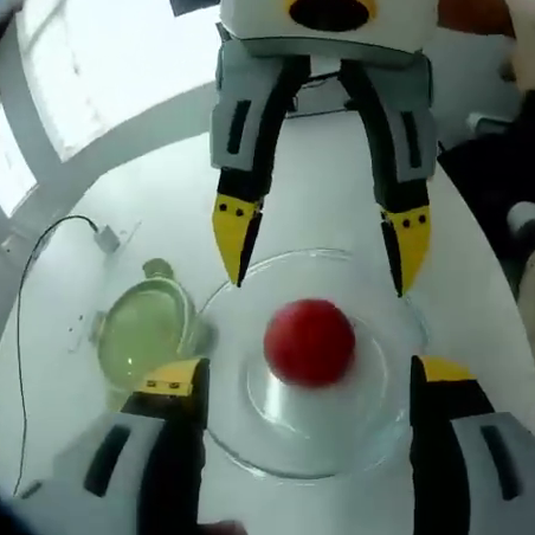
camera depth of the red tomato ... 0.158 m
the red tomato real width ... 0.064 m
